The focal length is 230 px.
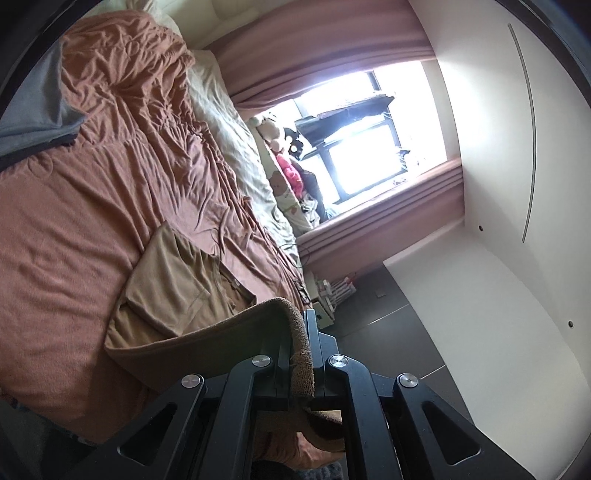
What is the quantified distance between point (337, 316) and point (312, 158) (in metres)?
1.83

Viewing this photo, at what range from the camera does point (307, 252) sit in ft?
6.74

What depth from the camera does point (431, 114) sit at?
5.319 feet

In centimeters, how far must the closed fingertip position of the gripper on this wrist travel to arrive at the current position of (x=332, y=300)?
206.1

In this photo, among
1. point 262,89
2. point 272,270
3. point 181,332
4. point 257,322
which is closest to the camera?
point 257,322

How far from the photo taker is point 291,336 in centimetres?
9.8

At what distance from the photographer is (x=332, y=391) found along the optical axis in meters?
0.07

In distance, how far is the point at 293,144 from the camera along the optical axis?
2113 millimetres

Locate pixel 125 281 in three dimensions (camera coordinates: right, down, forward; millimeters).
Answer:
(-255, 39, 266)

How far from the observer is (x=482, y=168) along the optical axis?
1.41 metres

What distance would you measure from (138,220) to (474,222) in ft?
9.05

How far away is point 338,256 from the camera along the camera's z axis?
214.4cm

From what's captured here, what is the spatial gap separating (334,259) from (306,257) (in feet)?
0.92

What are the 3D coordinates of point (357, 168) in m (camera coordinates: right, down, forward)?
(0.772, -1.113, 2.693)

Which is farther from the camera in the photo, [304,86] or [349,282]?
[349,282]

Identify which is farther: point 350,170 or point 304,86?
point 350,170

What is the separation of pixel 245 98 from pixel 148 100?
3.371ft

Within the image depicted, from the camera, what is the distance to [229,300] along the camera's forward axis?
0.53 metres

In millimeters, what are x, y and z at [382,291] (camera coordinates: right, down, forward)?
(859, 355, 2140)

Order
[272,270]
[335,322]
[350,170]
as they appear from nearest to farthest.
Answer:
1. [272,270]
2. [335,322]
3. [350,170]

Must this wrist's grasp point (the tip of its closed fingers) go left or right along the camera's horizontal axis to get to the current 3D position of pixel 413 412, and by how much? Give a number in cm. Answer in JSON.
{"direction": "right", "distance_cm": 3.5}

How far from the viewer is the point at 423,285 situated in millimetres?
1954

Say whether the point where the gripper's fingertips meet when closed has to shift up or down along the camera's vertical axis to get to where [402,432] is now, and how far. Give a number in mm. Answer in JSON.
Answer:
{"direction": "down", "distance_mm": 22}

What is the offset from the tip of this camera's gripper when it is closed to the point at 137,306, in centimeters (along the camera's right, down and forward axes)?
(-22.6, 3.8, 12.9)

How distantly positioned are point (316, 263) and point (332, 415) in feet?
6.78

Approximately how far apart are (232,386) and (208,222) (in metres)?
0.66

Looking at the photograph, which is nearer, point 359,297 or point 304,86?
point 304,86
